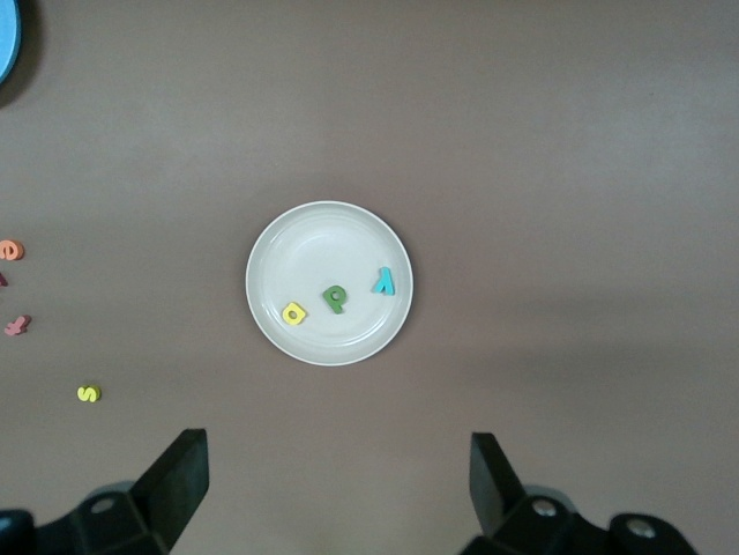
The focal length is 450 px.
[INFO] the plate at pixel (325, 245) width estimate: 19.7 centimeters
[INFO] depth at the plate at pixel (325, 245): 54.1 centimeters
